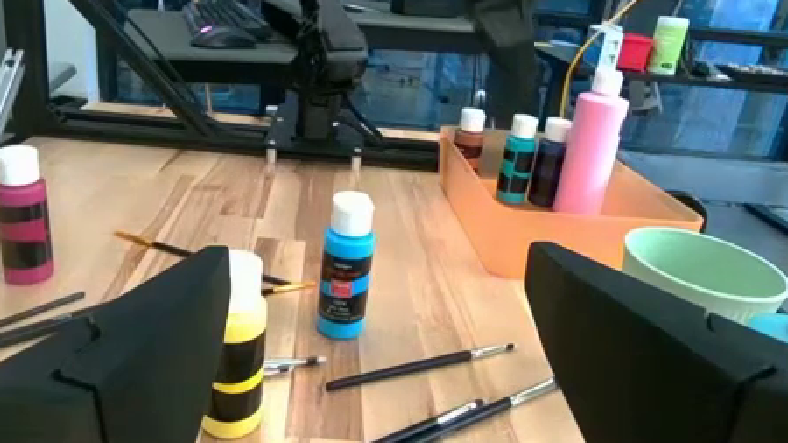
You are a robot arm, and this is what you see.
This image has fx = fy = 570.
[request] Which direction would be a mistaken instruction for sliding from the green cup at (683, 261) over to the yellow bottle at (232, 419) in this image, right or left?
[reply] right
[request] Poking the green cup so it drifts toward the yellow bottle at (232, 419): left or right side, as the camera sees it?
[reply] right
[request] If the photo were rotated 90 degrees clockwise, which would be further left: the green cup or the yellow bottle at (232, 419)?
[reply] the yellow bottle
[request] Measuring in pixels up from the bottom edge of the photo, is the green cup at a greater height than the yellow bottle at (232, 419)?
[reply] yes
